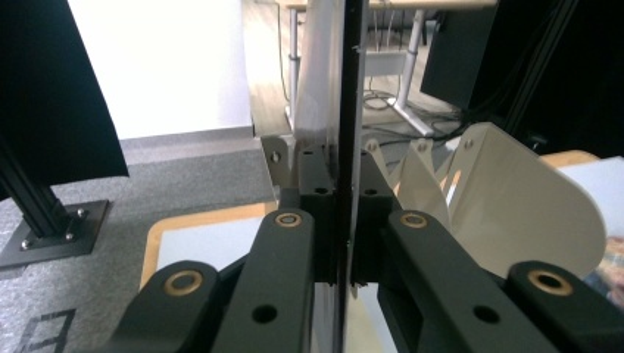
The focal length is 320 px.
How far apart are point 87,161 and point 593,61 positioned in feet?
6.510

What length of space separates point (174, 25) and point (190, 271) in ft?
5.220

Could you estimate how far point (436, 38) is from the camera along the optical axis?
6.225 ft

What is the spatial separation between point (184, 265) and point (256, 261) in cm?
1.5

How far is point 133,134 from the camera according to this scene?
1620 mm

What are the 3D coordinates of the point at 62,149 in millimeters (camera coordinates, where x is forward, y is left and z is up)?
(1094, 860, 93)

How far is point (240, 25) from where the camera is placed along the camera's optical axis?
146.9cm

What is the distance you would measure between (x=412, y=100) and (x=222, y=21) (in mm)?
1459

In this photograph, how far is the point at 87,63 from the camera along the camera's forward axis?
0.967 meters

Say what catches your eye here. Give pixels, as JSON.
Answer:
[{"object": "magazine", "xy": [346, 111]}]

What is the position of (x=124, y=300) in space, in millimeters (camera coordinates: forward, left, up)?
(1012, 597, -398)

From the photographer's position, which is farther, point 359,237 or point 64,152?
point 64,152

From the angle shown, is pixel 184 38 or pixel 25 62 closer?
pixel 25 62

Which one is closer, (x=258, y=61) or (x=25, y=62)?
(x=25, y=62)

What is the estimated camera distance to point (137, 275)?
108.8 centimetres

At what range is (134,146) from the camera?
5.435ft

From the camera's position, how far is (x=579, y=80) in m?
1.335

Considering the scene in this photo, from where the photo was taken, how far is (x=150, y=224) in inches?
50.30
